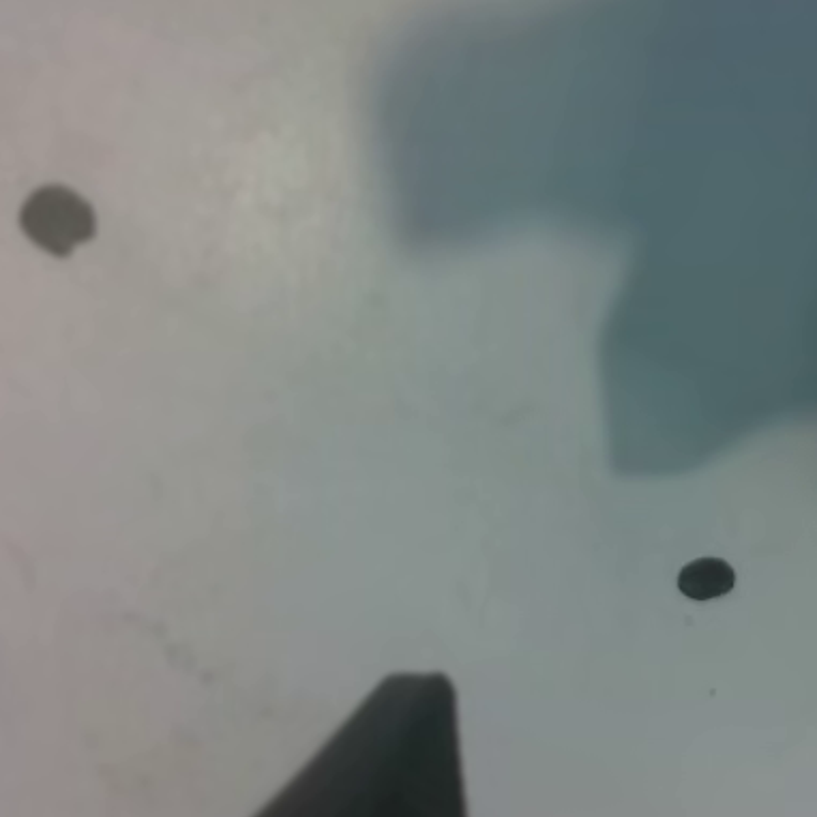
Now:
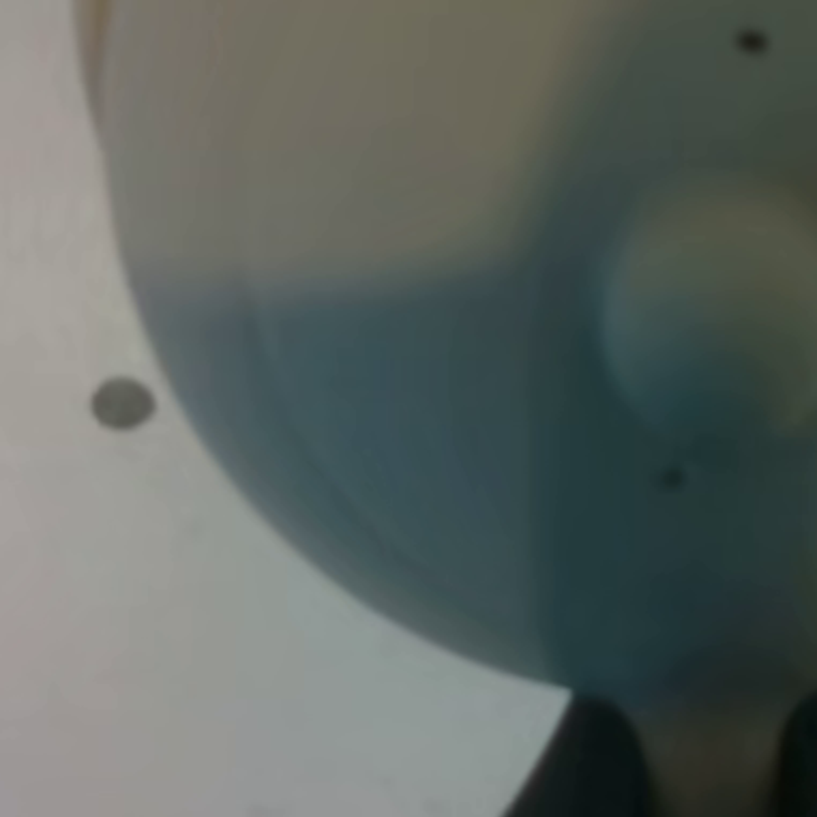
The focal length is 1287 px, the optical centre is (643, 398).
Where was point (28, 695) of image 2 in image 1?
[485, 774]
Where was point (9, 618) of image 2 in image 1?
[505, 706]
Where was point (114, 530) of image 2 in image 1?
[633, 655]
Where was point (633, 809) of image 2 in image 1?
on the gripper
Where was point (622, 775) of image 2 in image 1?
on the gripper
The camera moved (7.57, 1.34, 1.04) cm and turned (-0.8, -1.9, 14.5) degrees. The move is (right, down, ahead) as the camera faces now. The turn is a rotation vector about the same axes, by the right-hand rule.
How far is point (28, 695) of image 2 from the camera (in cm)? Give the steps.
Match in image 1: (485, 774)
Lens distortion: too large to triangulate
Estimated depth ≈ 16.6 cm
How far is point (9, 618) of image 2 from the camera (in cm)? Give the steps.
Match in image 1: (505, 706)
Lens distortion: too large to triangulate
Estimated depth ≈ 16.0 cm
